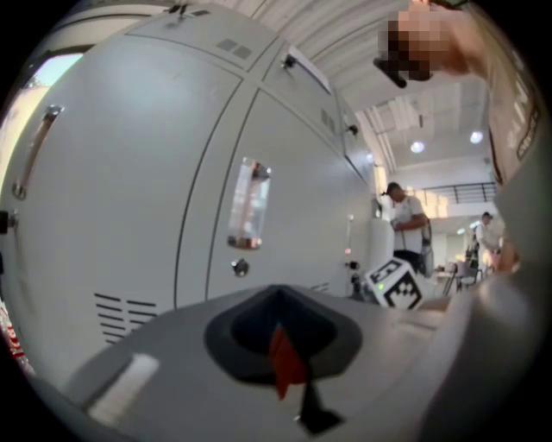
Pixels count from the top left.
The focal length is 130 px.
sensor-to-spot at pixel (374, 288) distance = 13.9 cm.
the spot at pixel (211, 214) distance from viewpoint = 12.4 cm.
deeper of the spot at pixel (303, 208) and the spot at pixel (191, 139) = The spot at pixel (303, 208).
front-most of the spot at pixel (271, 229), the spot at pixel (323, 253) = The spot at pixel (271, 229).
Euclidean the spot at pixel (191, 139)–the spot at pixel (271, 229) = 14.1 cm.
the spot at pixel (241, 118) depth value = 14.4 cm.
